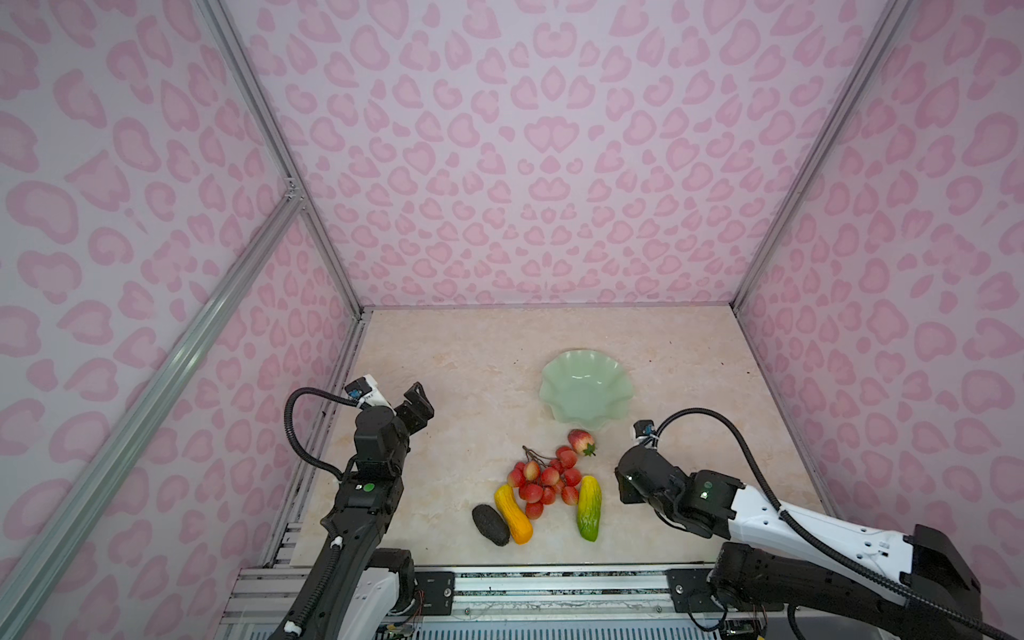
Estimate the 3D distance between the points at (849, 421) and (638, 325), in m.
0.539
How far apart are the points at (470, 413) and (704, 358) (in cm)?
66.4
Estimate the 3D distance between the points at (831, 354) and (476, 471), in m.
0.856
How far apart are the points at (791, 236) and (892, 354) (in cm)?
39.9
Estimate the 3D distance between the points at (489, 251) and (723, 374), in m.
0.722
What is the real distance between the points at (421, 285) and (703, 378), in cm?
85.0
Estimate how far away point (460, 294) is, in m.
1.241
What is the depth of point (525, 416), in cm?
99.4
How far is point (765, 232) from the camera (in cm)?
108.0
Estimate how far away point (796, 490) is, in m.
0.870
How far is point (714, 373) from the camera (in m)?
1.080
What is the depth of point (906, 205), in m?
0.729
